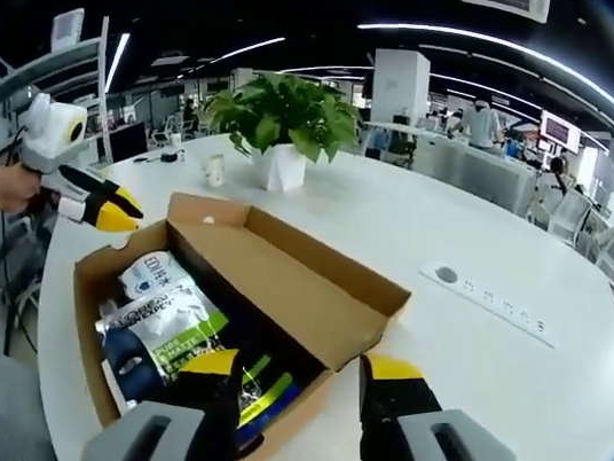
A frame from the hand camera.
- Let me know the depth of the spot at x=365, y=365. (Unit: cm) Just the number.
= 9.2
- What is the depth value of the spot at x=188, y=338, in cm? Just the number.
= 16.8
- Say the depth of the spot at x=411, y=132. (Unit: cm) Just the number.
= 282.9
- How much is the distance from the spot at x=451, y=329 to the spot at x=411, y=132, in cm? Just the number.
= 318.4
- Camera distance of the spot at x=391, y=70, in cm? Just the number.
= 437.0
